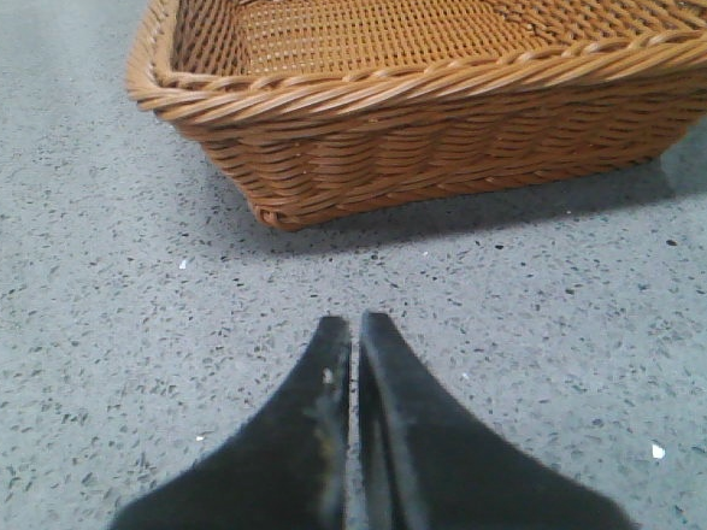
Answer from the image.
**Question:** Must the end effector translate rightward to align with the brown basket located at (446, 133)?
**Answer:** Yes

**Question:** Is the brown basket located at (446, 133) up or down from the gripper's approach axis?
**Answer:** It's up.

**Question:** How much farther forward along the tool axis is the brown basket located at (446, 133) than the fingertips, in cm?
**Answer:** Roughly 9.0 cm ahead of the tips.

